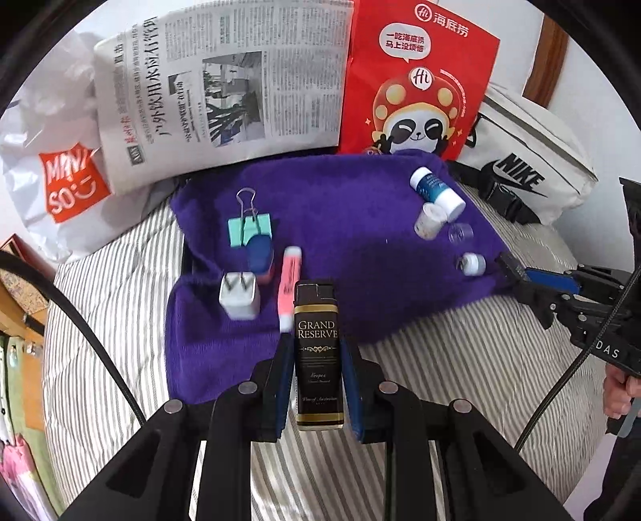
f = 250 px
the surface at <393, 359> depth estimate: 19 centimeters
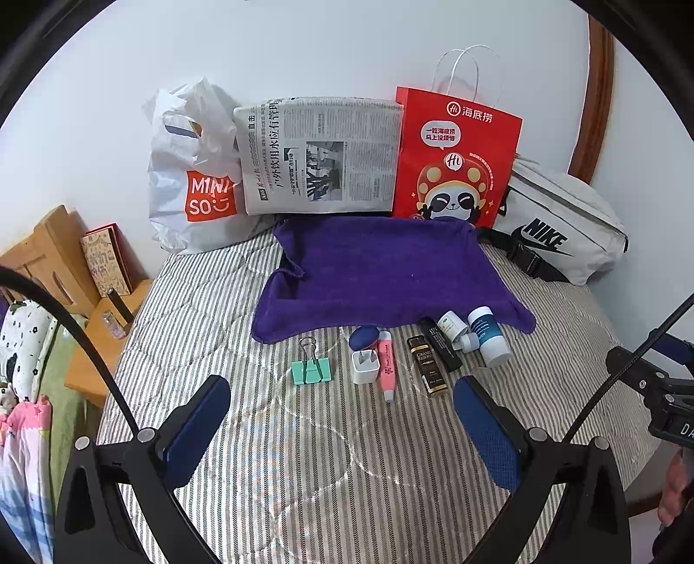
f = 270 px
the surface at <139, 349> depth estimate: 30 centimeters
